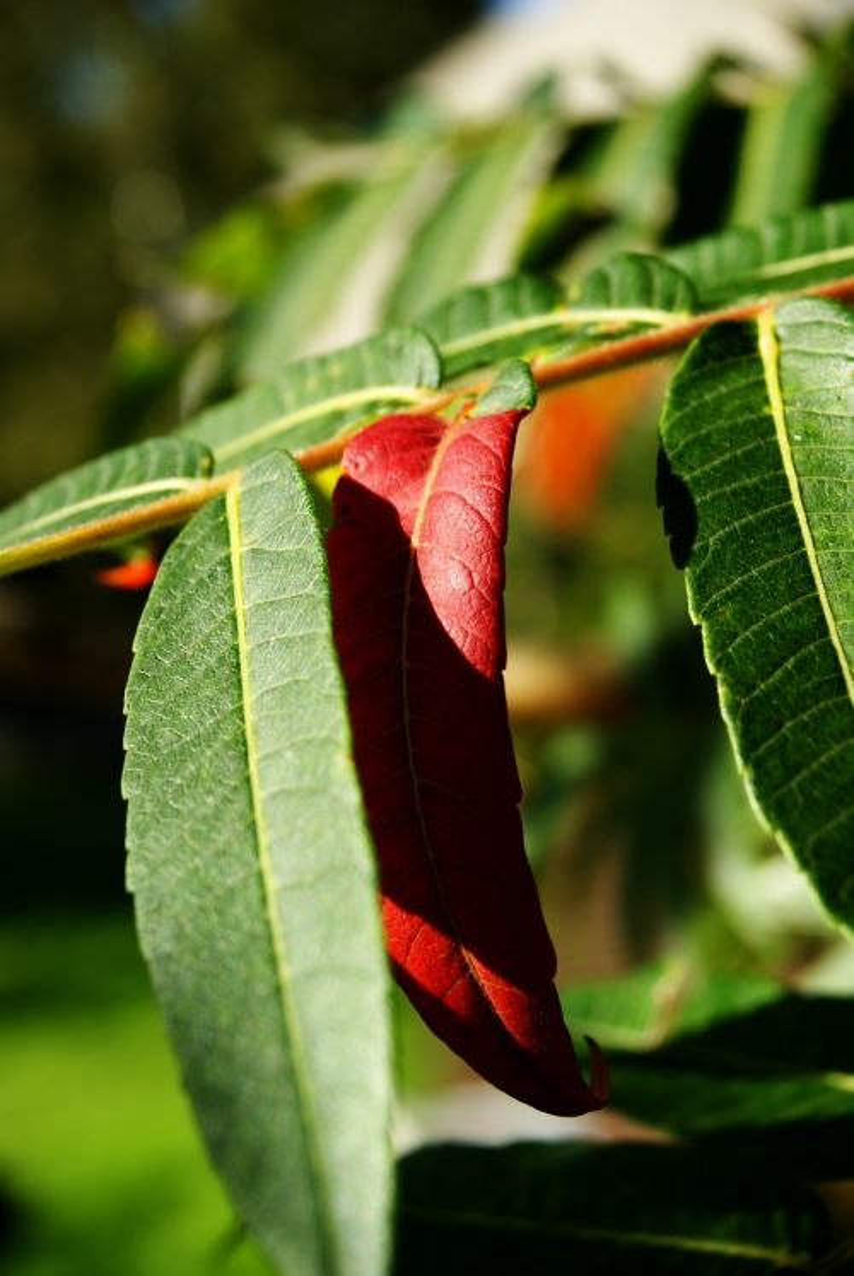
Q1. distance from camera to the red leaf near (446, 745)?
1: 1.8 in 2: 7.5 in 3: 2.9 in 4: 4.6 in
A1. 2

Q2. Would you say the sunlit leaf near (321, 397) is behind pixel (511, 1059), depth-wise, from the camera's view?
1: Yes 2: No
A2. 1

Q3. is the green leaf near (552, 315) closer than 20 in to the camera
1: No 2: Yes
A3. 2

